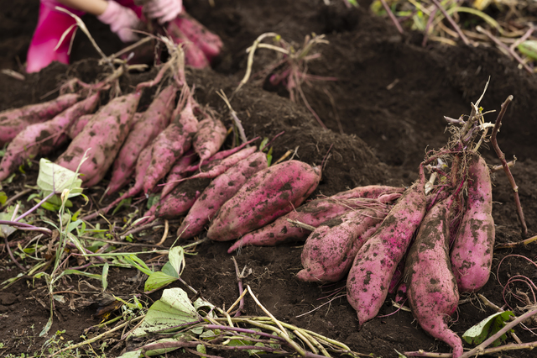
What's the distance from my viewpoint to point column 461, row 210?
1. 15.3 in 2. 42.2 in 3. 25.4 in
3
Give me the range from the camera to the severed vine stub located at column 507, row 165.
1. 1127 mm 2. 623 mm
2
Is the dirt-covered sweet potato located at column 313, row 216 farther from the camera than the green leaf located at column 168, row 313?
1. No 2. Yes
2
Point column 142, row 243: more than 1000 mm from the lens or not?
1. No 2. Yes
1
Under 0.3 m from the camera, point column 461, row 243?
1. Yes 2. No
2
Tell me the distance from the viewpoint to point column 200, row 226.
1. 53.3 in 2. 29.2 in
2
